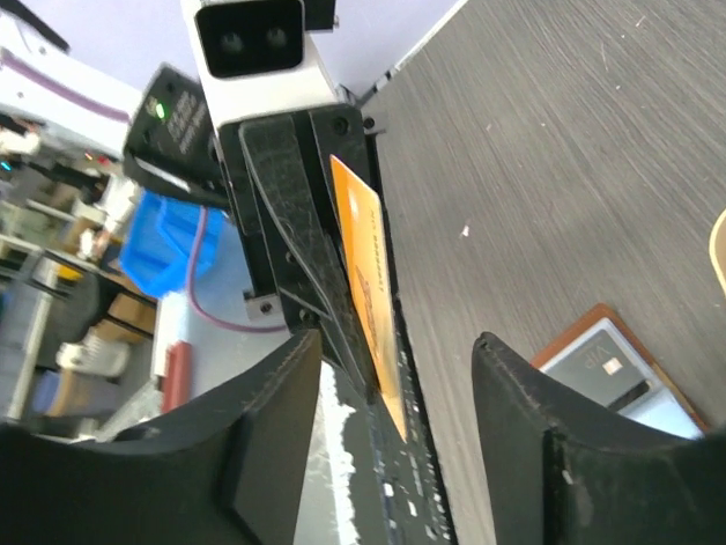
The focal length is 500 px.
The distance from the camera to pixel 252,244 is 24.2 centimetres.
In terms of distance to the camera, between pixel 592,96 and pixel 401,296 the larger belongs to pixel 401,296.
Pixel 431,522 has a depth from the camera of 41.5 centimetres.
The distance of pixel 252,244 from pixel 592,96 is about 36.1 centimetres.
